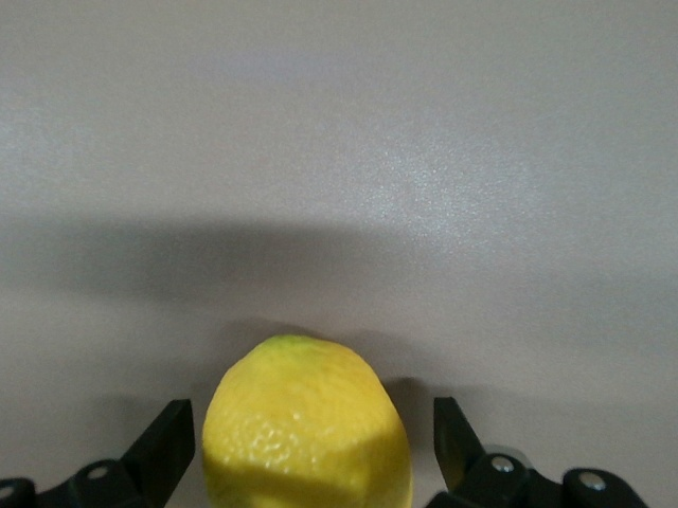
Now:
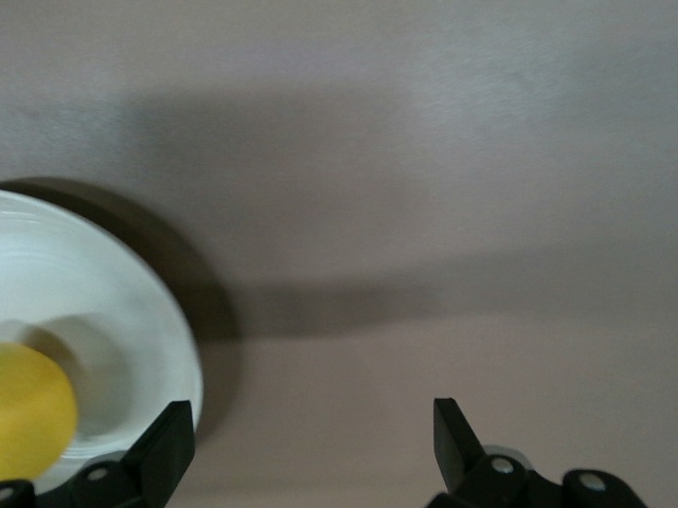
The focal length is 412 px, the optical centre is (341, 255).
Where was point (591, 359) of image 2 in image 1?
[81, 231]
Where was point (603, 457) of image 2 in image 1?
[105, 425]
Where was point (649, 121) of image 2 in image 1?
out of view
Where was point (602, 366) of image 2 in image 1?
[97, 248]
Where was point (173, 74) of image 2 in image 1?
out of view
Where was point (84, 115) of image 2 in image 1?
out of view
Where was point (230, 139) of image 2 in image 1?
out of view
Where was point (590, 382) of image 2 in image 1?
[80, 273]
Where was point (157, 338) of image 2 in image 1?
out of view
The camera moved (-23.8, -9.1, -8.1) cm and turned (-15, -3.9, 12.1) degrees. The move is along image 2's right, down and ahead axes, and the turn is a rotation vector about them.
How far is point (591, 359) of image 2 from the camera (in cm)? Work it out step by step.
Match in image 1: (81, 231)
Lens distortion: small
Without the rotation = (81, 231) rotated by (15, 3.9, -12.1) degrees = (100, 176)
Disparity in x = 100 − 591 = -491 px
Pixels from centre = 100 − 341 = -241 px
Depth = (focal length × move right − pixels from centre × move ahead) ÷ disparity = (412 × (-23.8) − (-241) × (-8.1)) ÷ (-491) = (-9805.6 − 1952.1) ÷ (-491) = -11757.7 ÷ (-491) = 23.9 cm
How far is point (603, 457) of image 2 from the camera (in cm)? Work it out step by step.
Match in image 1: (105, 425)
Lens distortion: small
Without the rotation = (105, 425) rotated by (15, 3.9, -12.1) degrees = (183, 343)
Disparity in x = 183 − 603 = -420 px
Pixels from centre = 183 − 341 = -158 px
Depth = (focal length × move right − pixels from centre × move ahead) ÷ disparity = (412 × (-23.8) − (-158) × (-8.1)) ÷ (-420) = (-9805.6 − 1279.8) ÷ (-420) = -11085.4 ÷ (-420) = 26.4 cm
